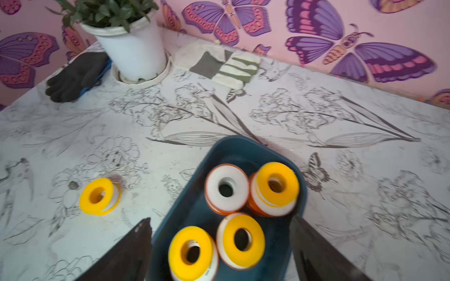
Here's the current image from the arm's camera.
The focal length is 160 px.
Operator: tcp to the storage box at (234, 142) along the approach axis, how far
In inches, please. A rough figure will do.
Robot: 8 in from the fingertips.
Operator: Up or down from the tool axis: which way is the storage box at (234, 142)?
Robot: Go down.
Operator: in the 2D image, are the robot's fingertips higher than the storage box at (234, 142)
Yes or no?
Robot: No.
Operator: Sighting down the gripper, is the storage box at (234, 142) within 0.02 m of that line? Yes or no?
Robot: no
